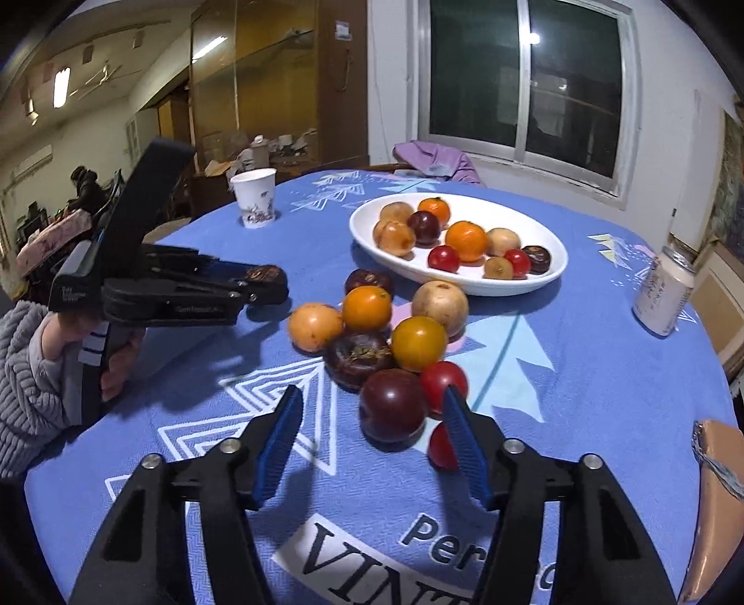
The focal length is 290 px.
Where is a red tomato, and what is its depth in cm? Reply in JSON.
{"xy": [442, 257], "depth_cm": 25.0}
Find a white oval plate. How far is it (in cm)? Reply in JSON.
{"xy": [489, 215], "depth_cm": 37.9}
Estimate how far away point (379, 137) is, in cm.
136.1
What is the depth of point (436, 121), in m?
1.29
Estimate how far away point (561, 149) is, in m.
1.02
